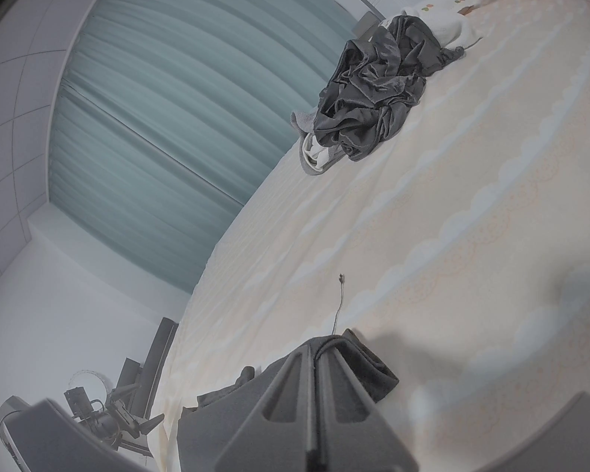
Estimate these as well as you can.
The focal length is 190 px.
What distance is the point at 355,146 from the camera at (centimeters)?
It's 24.0 cm away.

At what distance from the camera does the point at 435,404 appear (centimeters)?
Roughly 5.6 cm.

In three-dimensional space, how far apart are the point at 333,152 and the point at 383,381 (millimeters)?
That's roughly 329 mm.

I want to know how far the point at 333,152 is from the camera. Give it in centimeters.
I'd say 31.9 cm.

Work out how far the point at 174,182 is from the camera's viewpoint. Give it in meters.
Around 1.586 m.

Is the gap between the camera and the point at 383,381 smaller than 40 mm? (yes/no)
No.

